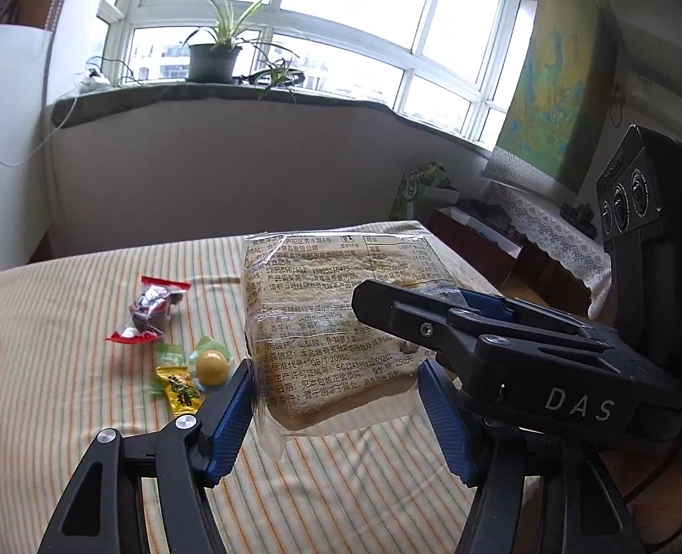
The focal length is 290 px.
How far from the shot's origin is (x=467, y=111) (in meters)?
1.782

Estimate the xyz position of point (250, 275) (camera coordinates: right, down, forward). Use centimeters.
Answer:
(-3.5, -0.1, 11.0)

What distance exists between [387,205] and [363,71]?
3.189 ft

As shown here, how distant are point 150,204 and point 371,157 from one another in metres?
0.637

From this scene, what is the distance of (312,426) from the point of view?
96mm

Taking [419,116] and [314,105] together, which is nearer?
[314,105]

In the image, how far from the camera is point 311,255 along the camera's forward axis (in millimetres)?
122

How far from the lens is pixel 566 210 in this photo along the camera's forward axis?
106.7 centimetres

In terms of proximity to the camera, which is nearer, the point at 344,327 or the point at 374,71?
the point at 344,327

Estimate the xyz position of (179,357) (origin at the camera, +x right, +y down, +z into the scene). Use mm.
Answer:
(-126, 62, 197)

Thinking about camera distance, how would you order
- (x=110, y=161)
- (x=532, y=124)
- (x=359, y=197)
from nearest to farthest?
(x=110, y=161) < (x=359, y=197) < (x=532, y=124)

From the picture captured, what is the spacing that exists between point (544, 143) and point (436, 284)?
1.570 metres

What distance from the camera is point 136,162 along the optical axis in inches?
20.60

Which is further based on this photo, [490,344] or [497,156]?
[497,156]

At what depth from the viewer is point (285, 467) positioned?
154 mm

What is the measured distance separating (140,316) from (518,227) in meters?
1.289

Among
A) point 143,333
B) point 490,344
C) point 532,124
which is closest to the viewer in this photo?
point 490,344

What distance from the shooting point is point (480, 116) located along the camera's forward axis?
69.98 inches

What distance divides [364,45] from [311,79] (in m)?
0.361

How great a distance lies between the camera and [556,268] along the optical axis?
103.7cm

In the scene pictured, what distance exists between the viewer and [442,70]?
1.464 meters

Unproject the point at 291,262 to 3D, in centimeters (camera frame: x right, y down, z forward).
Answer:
(-2.0, -0.6, 11.7)

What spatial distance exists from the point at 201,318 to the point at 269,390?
0.180 metres
